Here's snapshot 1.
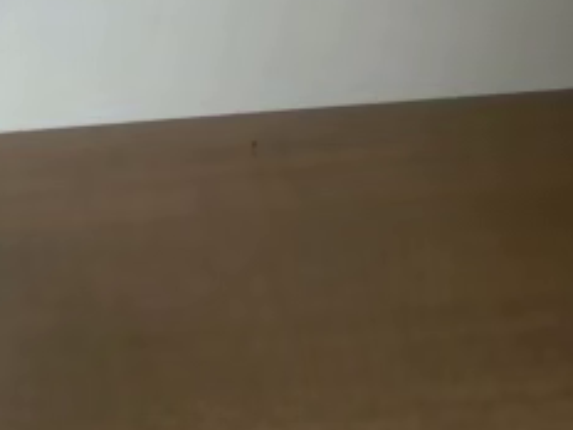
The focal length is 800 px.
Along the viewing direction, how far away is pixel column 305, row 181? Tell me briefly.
About 21.3 inches from the camera.

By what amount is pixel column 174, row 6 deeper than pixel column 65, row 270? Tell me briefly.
6.0 inches farther.

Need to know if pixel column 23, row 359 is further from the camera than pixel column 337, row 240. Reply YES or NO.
NO.

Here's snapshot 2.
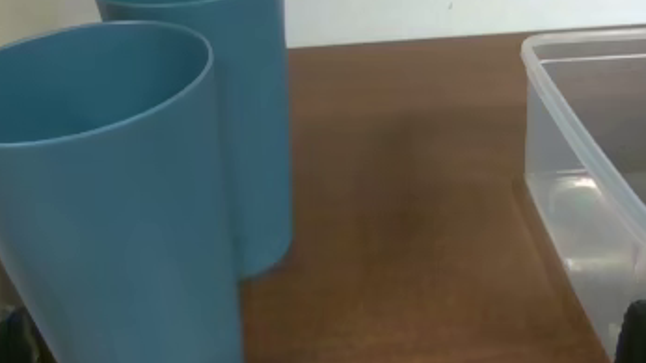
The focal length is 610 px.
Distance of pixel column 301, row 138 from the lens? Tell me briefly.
18.6 inches.

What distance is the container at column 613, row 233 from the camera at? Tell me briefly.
9.9 inches from the camera.

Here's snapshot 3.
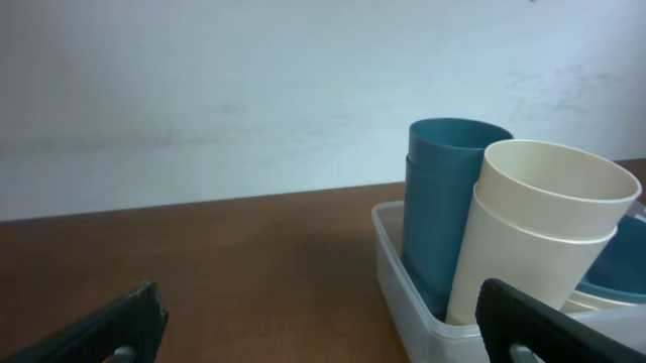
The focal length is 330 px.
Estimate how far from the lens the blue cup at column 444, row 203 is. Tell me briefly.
About 11.4 inches.

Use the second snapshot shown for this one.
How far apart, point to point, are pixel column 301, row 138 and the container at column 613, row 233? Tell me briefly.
Close to 10.5 inches.

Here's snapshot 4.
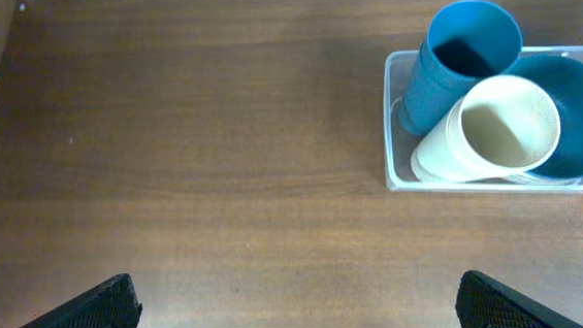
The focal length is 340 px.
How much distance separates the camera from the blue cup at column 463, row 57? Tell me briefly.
Roughly 16.1 inches from the viewpoint.

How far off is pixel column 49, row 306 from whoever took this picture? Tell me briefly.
20.1 inches or so.

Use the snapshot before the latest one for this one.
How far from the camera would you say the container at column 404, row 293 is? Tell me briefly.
The depth is 11.1 inches.

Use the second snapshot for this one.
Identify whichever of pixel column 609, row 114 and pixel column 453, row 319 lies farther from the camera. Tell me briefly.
Pixel column 609, row 114 lies farther out.

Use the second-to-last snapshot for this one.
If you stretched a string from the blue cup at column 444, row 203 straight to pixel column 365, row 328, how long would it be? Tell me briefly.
That's roughly 6.5 inches.

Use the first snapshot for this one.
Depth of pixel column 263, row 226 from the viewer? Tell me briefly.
About 19.2 inches from the camera.

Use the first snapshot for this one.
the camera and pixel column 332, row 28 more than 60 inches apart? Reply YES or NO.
NO.

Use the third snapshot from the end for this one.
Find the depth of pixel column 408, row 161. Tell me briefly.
Estimated at 17.2 inches.

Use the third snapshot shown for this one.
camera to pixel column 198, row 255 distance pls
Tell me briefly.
Somewhere near 18.5 inches.

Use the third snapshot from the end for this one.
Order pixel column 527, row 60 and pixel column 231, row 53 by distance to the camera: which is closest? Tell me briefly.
Pixel column 231, row 53 is nearer the lens.

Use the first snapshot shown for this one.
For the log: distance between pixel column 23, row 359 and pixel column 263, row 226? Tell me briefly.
approx 6.8 inches

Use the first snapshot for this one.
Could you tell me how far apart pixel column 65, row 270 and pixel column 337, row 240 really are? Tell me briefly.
The distance is about 6.2 inches.

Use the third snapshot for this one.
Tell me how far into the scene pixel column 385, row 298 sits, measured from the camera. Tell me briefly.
It's roughly 15.2 inches from the lens.

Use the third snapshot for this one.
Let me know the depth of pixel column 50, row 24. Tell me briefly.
That's 18.4 inches.

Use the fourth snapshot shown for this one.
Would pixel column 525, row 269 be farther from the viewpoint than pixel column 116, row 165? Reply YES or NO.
NO.

